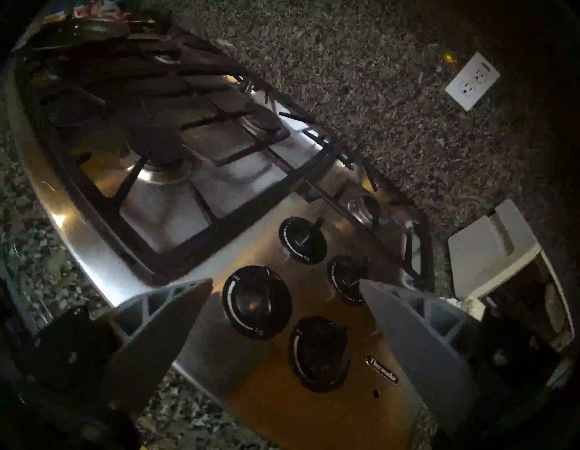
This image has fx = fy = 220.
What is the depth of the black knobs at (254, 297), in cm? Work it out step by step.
Actual size ≈ 6.8 cm
Edge pixels: (243, 267), (271, 338)
Apparent size = √((271 − 243)² + (338 − 267)²) = 76 px
Distance = focal length × actual size / apparent size = 220 × 6.8 / 76 = 19.7 cm
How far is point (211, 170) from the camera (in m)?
0.297
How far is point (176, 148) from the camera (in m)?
0.256
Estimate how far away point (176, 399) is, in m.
0.133
